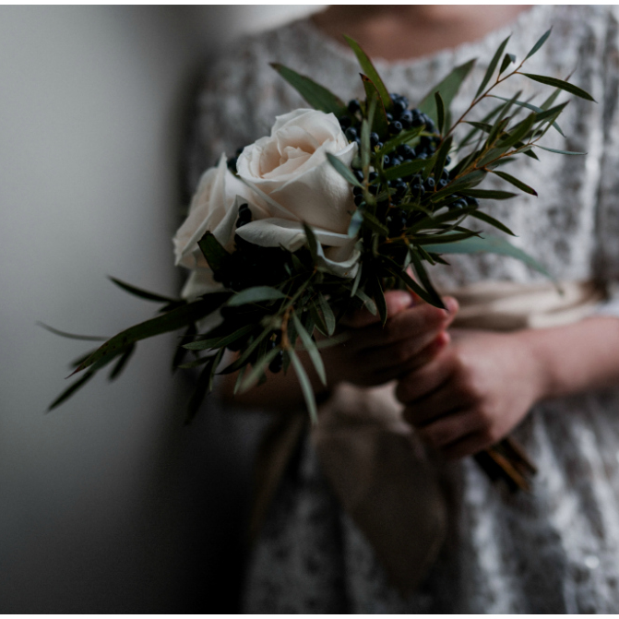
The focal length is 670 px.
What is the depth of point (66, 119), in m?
0.460
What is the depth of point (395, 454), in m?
0.494
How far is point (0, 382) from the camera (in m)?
0.425
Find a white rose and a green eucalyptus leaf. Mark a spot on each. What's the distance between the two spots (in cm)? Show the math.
White rose: pixel (301, 189), depth ≈ 29.5 cm
Green eucalyptus leaf: pixel (156, 327), depth ≈ 33.3 cm
Difference in the image plane ≈ 10.0 cm
Depth difference = 33.3 - 29.5 = 3.8 cm
Total distance = √(difference in the image plane² + depth difference²) = √(10.0² + 3.8²) = 10.7 cm
